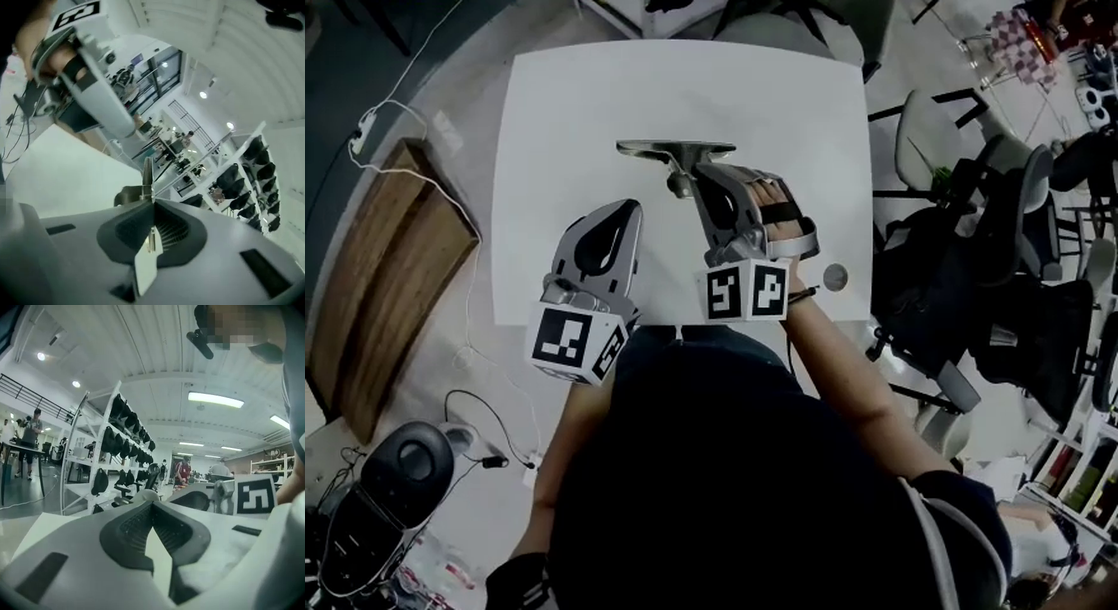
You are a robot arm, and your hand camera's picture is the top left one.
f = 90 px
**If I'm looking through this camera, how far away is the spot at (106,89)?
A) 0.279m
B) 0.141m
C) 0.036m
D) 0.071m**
D

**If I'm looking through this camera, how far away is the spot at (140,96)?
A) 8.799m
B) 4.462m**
B

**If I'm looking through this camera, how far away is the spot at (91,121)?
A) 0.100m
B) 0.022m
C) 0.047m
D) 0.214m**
A

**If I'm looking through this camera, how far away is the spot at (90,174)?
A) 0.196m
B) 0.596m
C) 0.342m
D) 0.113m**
C

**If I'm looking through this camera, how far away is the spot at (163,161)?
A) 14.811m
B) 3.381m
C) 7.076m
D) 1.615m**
B

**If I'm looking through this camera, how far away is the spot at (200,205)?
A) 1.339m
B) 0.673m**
B

